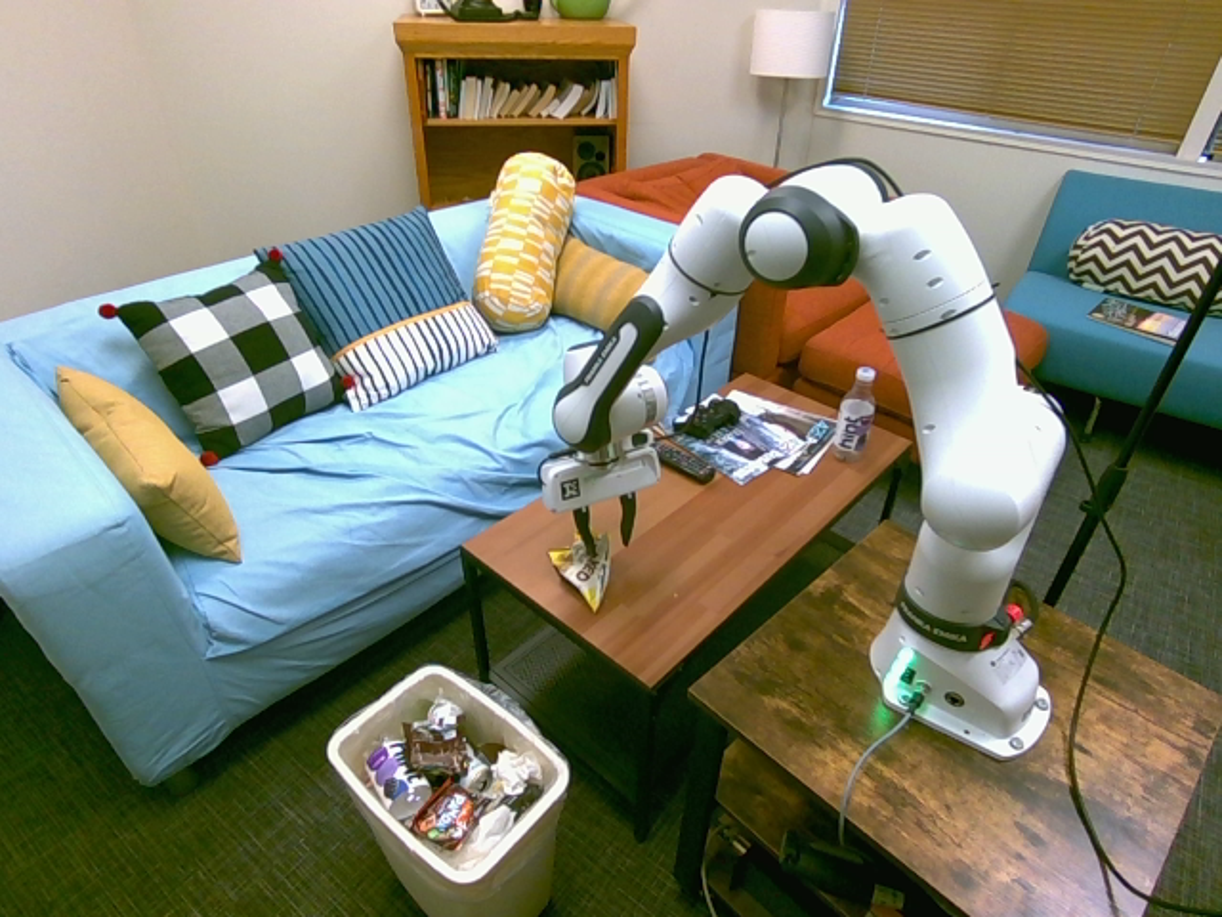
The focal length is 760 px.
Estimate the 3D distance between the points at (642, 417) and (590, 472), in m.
0.167
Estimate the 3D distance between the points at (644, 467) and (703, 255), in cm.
43.9
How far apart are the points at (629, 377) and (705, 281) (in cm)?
15.4
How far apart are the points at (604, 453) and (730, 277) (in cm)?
37.6
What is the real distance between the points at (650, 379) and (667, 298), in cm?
18.5
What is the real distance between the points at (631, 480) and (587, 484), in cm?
7.9
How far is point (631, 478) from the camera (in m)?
1.232
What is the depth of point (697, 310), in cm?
92.2
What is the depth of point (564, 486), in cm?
118.3
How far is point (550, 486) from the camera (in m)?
1.170
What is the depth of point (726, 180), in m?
0.862
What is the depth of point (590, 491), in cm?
120.4
